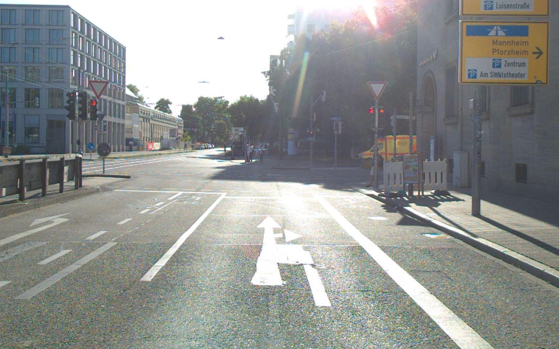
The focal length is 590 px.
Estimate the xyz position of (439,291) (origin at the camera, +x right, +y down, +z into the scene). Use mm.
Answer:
(1739, 1220, 6479)

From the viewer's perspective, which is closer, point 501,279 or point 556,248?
point 501,279

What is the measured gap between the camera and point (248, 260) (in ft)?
26.4

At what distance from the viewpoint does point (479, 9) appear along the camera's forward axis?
1314 cm

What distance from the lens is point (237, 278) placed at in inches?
271

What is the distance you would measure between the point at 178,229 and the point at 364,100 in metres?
49.5

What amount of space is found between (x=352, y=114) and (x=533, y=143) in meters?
41.7

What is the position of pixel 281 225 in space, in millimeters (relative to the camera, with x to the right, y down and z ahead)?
(47, 980, 11899)

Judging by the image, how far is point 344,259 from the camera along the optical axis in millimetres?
8365

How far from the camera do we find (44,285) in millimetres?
6394

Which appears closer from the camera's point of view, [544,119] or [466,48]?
[466,48]

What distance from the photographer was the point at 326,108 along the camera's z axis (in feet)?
197

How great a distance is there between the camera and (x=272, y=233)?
35.0ft

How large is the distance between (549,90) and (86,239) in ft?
41.3

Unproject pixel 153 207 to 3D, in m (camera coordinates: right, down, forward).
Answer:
(-3.17, 0.78, 14.94)

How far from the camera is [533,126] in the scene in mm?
16849

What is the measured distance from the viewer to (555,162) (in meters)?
15.6

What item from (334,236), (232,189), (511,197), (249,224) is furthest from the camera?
(232,189)

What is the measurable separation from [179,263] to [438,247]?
4.33 metres

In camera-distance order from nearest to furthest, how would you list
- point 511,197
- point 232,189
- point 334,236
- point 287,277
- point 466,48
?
point 287,277 → point 334,236 → point 466,48 → point 511,197 → point 232,189

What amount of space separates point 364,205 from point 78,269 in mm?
11049

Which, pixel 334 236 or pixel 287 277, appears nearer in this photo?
pixel 287 277

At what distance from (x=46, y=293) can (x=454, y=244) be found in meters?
6.72
